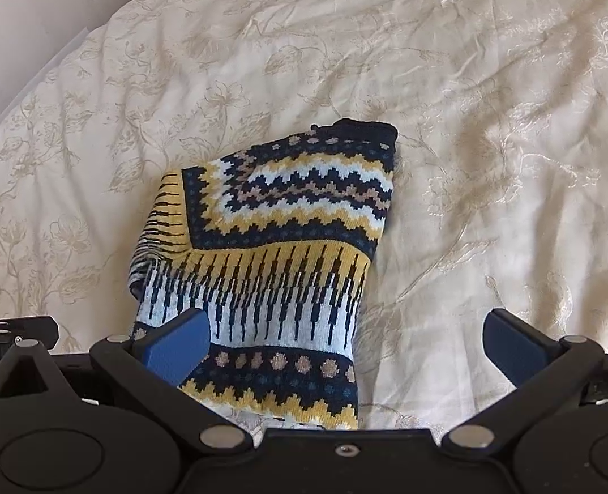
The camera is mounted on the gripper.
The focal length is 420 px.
Distance of the spot at (134, 117) from the lens? A rough figure will do.
roughly 547 millimeters
Distance of the spot at (245, 47) from the lens? A rough figure will do.
roughly 572 millimeters
Need to know the nearer one: the spot at (607, 181) or the spot at (603, 296).
the spot at (603, 296)
Please tell me the depth of the spot at (94, 18) as seen from the camera. A rough figure will do.
roughly 1321 millimeters
Can you estimate how far the spot at (134, 117) is from the spot at (46, 255)? A rough figure will do.
roughly 232 millimeters
Judging from the image, how far is the spot at (428, 131) from the spot at (603, 296)? A rough figure will do.
roughly 236 millimeters
Determine whether the spot at (428, 131) is located at a distance greater than 620 millimeters from the camera.
no
